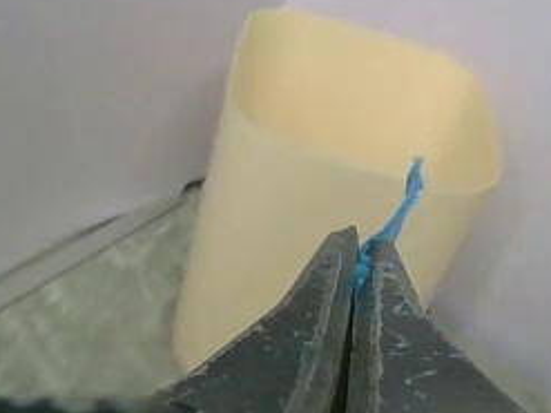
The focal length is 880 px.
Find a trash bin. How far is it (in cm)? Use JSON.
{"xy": [335, 106], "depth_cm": 76.9}
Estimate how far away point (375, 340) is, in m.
0.098
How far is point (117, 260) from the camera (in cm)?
79.9
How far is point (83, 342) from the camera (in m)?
0.711
